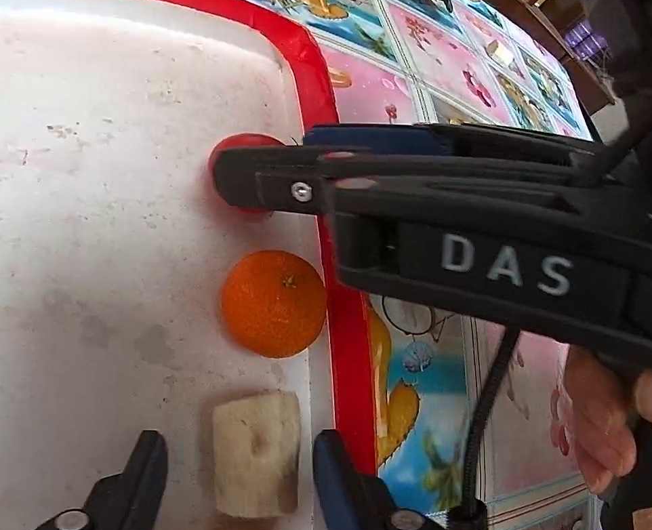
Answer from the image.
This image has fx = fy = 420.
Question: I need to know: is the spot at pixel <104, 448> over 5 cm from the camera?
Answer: yes

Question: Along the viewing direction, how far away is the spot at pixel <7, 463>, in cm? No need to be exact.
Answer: 8 cm or so.

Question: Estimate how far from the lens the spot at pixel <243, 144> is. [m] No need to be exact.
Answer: Close to 0.15 m.

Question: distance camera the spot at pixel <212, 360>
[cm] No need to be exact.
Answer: Roughly 13 cm from the viewpoint.

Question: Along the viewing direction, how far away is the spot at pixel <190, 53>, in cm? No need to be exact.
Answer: Roughly 19 cm from the viewpoint.

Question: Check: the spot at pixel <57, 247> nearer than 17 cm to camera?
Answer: yes

